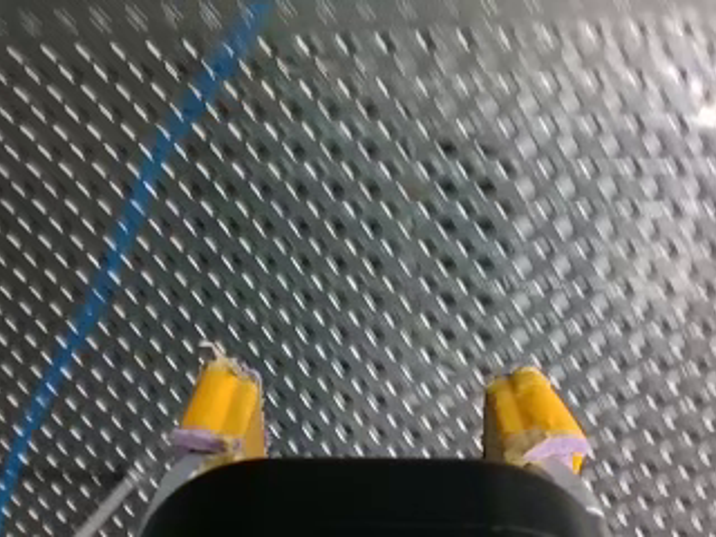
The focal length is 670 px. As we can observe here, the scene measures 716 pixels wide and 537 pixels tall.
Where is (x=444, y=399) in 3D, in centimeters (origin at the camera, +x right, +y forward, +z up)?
(4.9, 37.9, -7.4)

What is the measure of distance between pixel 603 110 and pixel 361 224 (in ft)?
0.436

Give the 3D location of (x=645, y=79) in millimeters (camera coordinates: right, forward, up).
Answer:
(137, 323, 90)

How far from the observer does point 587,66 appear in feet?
1.068

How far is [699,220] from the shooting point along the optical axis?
334mm

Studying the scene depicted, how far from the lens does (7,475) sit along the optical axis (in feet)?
1.446

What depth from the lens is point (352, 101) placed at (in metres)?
0.347

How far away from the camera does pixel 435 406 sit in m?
0.381

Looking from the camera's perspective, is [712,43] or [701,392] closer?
[712,43]

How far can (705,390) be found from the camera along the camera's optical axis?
1.162 ft

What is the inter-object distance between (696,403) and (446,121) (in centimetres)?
20.0

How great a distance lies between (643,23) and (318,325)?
8.76 inches

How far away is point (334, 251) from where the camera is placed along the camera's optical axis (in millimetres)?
368

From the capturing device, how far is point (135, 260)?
0.391 metres

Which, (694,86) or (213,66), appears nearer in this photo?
(694,86)

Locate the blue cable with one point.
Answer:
(128, 224)

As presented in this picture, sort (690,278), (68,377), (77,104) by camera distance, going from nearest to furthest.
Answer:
(690,278), (77,104), (68,377)

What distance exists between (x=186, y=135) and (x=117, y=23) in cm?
6.5
